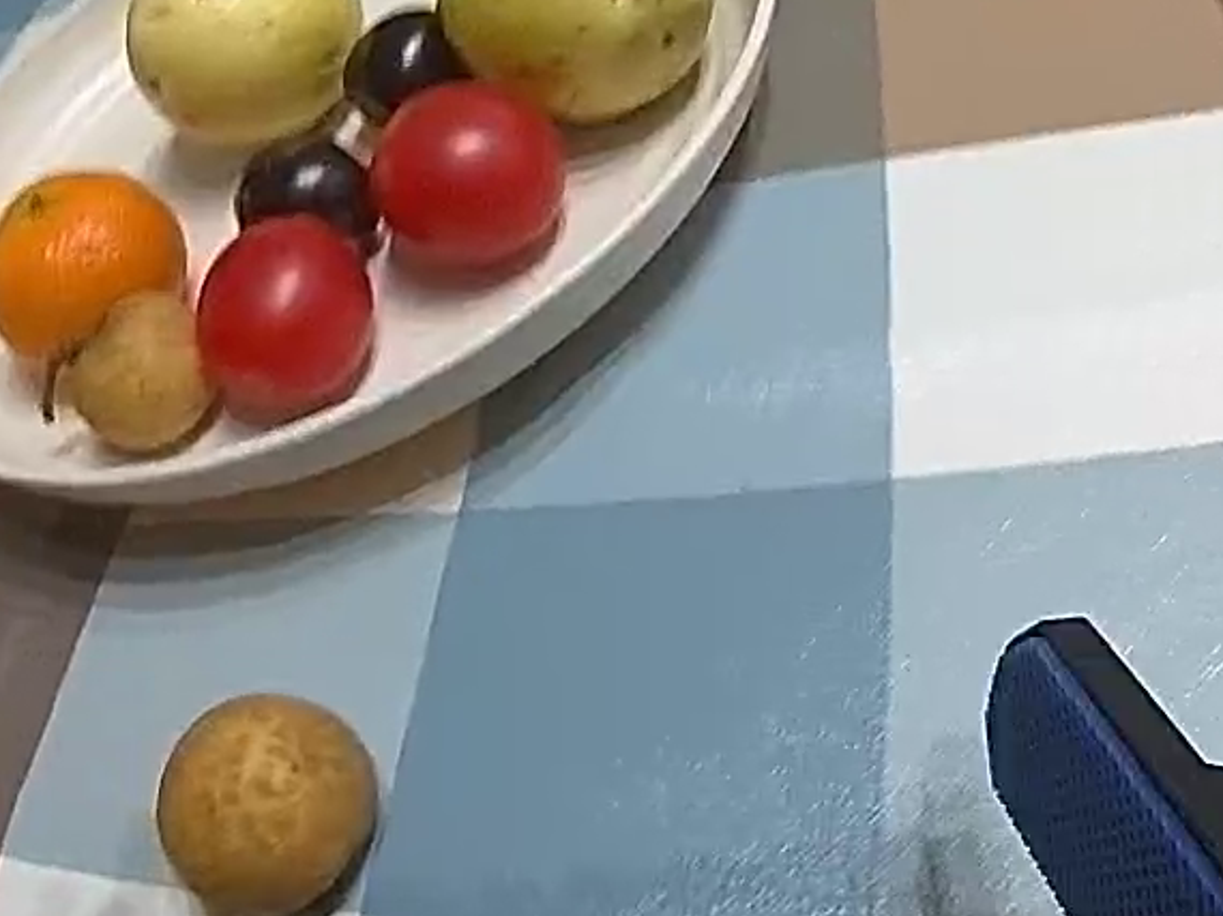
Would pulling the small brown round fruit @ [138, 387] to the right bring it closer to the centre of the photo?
yes
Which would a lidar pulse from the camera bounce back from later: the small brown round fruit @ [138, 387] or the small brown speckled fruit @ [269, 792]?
the small brown round fruit
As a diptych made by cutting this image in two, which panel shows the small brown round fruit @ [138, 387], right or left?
left
